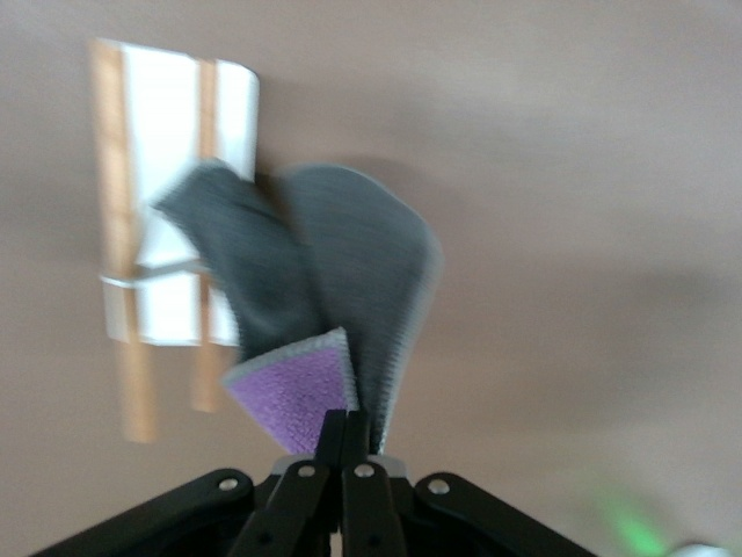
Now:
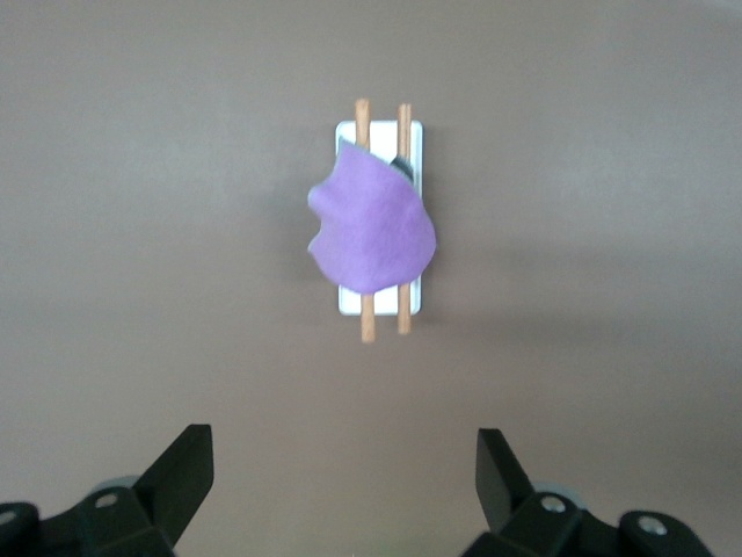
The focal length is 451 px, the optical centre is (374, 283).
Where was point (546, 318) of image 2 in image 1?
[408, 348]
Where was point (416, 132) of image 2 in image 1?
[248, 87]
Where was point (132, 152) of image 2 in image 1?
out of view
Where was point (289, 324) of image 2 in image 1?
[40, 357]
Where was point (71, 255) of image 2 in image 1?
out of view
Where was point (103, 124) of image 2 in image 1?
out of view
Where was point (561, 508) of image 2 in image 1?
on the gripper
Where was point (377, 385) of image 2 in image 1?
[185, 427]
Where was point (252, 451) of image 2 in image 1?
out of view
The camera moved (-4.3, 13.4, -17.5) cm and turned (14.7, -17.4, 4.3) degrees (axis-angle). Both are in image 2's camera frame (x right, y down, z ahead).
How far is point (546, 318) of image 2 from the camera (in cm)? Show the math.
Same point in image 1: (408, 348)
Lens distortion: small
Corrected for the turn = (408, 348) rotated by (-14.7, 17.4, -4.3) degrees = (574, 476)
Parallax in y = 476 - 318 = 158 px
Pixels from centre = 476 - 283 = 193 px
Depth = (focal length * move down - pixels from centre * move ahead) / parallax = (451 * 13.4 - 193 * (-17.5)) / 158 = (6043.4 - (-3377.5)) / 158 = 9420.9 / 158 = 59.6 cm
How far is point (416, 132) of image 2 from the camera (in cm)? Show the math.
Same point in image 1: (248, 87)
Lens distortion: small
Corrected for the turn = (248, 87) rotated by (-14.7, 17.4, -4.3) degrees = (384, 222)
Parallax in y = 222 - 132 = 90 px
Pixels from centre = 222 - 283 = -61 px
Depth = (focal length * move down - pixels from centre * move ahead) / parallax = (451 * 13.4 - (-61) * (-17.5)) / 90 = (6043.4 - 1067.5) / 90 = 4975.9 / 90 = 55.3 cm
